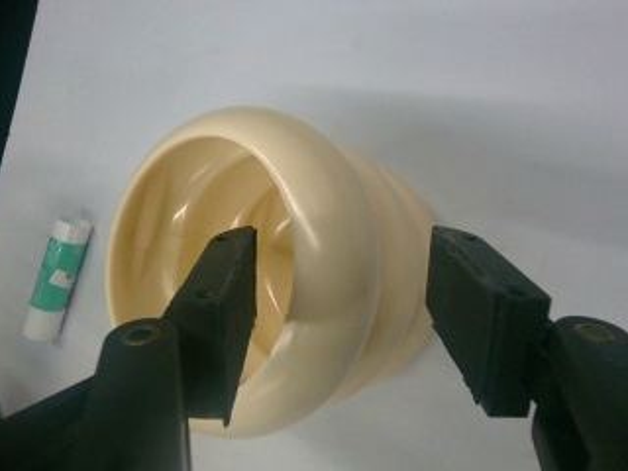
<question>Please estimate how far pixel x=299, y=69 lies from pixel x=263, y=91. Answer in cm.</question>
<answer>2.5 centimetres</answer>
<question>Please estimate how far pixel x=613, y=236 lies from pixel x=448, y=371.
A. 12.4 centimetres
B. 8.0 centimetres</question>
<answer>B. 8.0 centimetres</answer>
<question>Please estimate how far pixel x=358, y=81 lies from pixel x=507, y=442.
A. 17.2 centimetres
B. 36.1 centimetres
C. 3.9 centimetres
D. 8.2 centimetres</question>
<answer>A. 17.2 centimetres</answer>
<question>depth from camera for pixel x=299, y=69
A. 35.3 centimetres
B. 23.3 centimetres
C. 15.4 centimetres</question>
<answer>B. 23.3 centimetres</answer>
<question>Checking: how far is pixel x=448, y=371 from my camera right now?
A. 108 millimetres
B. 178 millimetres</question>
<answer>B. 178 millimetres</answer>
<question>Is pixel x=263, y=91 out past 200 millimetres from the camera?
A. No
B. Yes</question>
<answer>B. Yes</answer>
